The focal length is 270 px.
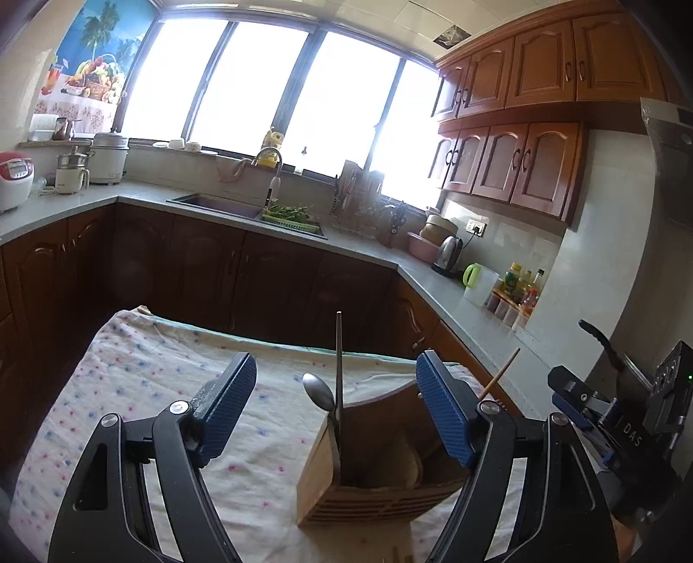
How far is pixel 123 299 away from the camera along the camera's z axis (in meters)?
1.104

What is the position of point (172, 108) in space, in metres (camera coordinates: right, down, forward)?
(-1.161, -1.266, 1.358)

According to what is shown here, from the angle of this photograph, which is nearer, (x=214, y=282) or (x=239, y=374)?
(x=239, y=374)

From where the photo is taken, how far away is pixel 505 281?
1.084m

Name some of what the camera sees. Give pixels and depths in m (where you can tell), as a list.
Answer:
- thin dark utensil (338,368)
- wooden utensil holder (382,471): 0.203 m
- sink (216,203)
- metal spoon (320,393): 0.187 m
- flowered tablecloth (143,381): 0.286 m

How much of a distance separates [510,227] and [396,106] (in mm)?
1183

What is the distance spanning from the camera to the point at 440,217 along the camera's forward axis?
1.500 meters

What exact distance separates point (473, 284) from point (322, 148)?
130.7 cm

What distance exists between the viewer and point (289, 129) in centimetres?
157.8

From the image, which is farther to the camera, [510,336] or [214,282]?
[214,282]

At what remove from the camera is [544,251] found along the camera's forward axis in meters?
0.956

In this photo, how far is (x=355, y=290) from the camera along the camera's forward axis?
4.163ft

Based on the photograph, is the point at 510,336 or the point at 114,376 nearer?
the point at 114,376

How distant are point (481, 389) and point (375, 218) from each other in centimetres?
120.0

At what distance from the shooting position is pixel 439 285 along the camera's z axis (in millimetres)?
1117

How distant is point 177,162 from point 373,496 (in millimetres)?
1861

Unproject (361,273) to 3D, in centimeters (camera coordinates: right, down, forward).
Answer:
(13.2, -5.2, 123.8)

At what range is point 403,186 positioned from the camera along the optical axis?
182.8 cm
